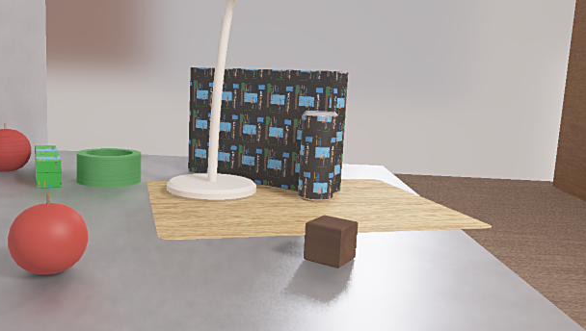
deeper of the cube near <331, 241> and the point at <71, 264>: cube near <331, 241>
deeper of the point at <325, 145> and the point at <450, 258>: point at <325, 145>
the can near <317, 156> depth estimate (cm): 76
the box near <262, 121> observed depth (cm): 86
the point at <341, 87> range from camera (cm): 82
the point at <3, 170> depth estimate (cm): 85
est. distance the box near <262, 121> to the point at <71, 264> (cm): 48
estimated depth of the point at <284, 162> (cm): 85
